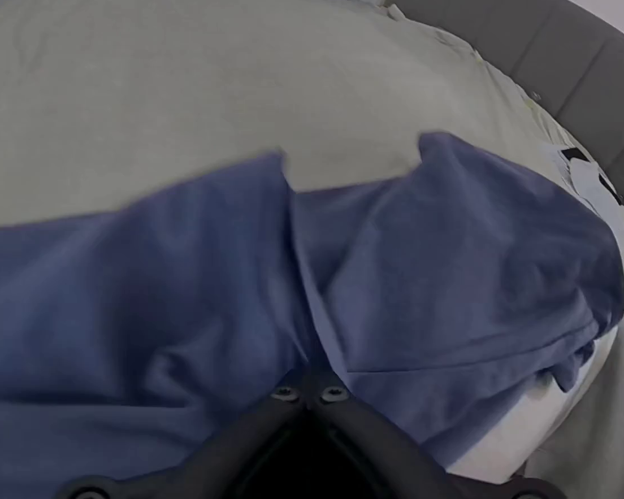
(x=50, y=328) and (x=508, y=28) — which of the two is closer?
(x=50, y=328)

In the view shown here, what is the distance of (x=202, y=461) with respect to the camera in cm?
6.1

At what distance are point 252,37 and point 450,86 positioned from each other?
0.318 m

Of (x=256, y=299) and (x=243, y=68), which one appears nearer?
(x=256, y=299)

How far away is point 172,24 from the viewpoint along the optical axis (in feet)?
1.064

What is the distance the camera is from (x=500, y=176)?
7.35 inches

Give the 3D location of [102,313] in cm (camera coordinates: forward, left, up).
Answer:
(10.8, 8.3, -2.7)

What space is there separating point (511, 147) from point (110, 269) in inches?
18.50

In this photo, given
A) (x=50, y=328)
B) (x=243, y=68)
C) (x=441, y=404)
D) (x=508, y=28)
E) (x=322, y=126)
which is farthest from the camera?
(x=508, y=28)

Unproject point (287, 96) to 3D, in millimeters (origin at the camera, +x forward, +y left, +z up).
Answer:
(275, 22, 141)

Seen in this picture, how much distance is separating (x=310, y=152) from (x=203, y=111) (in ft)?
0.299

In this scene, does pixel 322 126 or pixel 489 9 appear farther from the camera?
pixel 489 9

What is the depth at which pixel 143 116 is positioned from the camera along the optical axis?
20.3 centimetres

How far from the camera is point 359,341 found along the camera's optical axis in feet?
0.451

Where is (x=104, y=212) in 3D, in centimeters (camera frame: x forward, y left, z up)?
(14.8, 11.1, 1.9)

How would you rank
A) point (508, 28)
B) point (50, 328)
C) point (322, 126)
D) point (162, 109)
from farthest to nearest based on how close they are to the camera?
point (508, 28)
point (322, 126)
point (162, 109)
point (50, 328)

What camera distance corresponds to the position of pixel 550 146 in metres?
0.470

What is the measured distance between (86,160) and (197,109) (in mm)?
98

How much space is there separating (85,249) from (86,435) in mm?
75

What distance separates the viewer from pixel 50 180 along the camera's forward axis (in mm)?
146

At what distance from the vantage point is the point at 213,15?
38.1cm

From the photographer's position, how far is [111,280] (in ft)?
0.376

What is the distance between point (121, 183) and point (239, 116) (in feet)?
0.366
